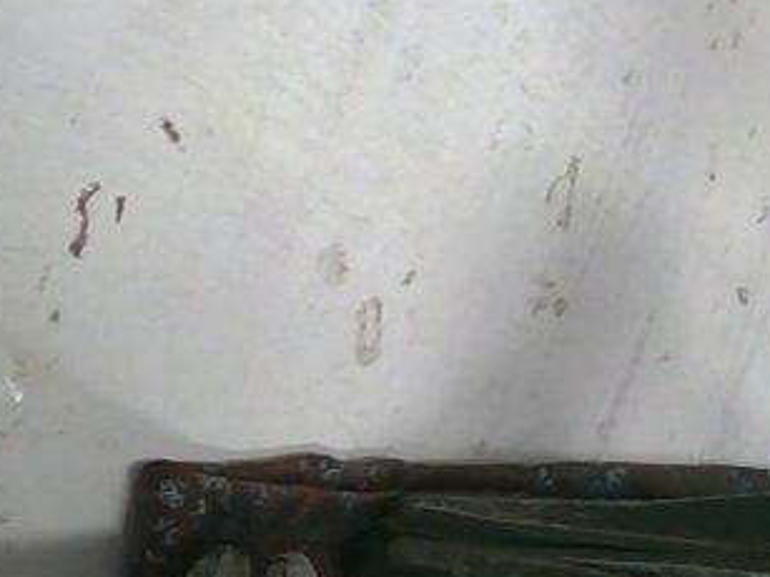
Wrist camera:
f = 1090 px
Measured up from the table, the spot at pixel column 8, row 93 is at 0 cm.
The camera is 10 cm above the table.
